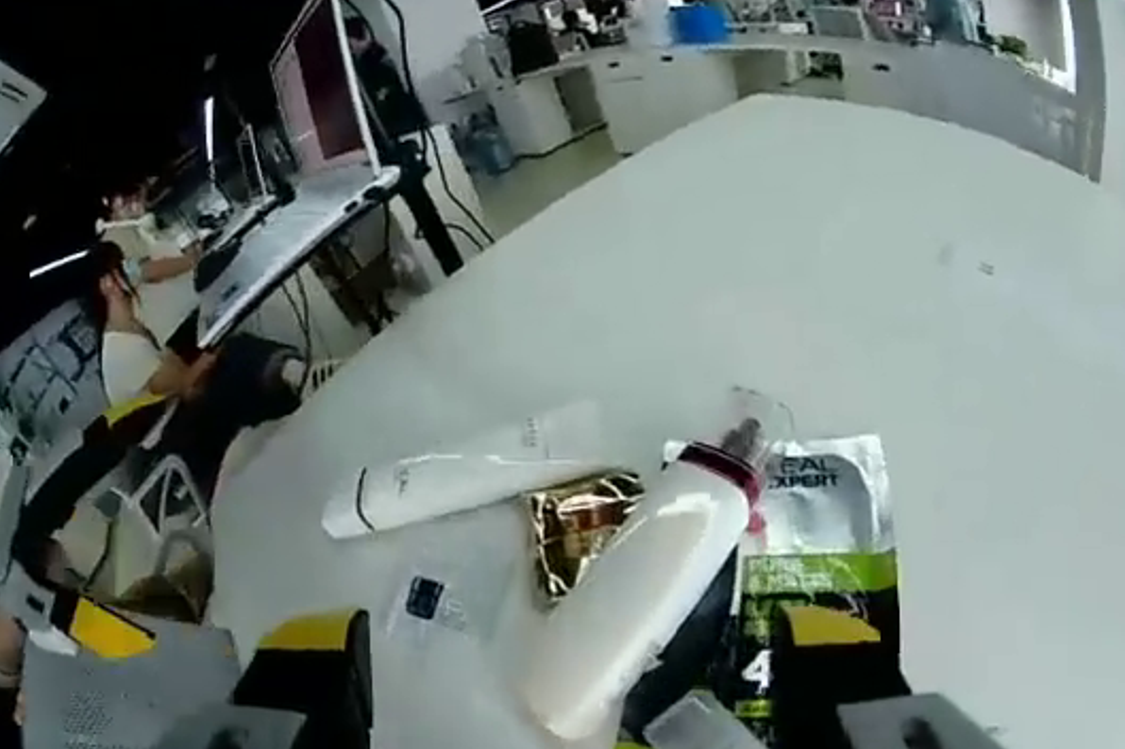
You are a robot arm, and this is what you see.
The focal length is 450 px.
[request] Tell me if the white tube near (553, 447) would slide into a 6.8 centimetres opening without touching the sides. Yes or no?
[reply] yes
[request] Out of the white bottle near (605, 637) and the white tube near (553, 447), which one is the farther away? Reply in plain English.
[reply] It would be the white tube.
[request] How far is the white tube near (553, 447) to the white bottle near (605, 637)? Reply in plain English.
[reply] ~11.9 centimetres
